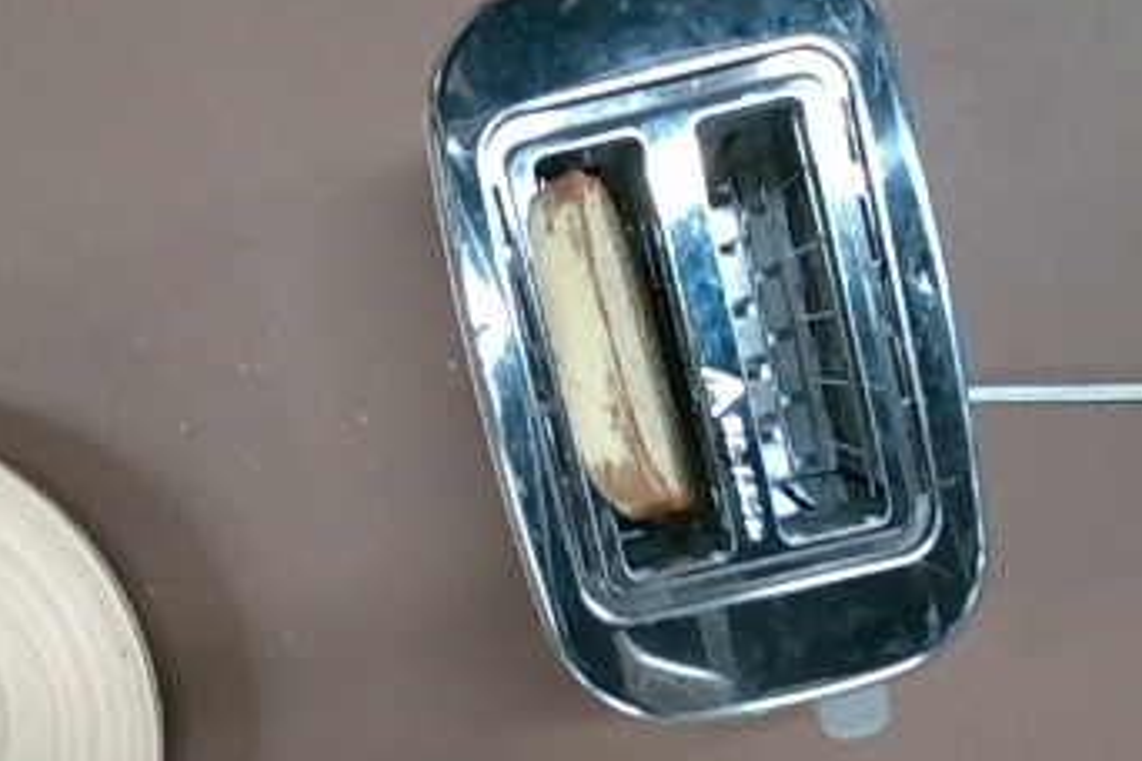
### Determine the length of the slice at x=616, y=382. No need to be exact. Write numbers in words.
one hundred nine millimetres

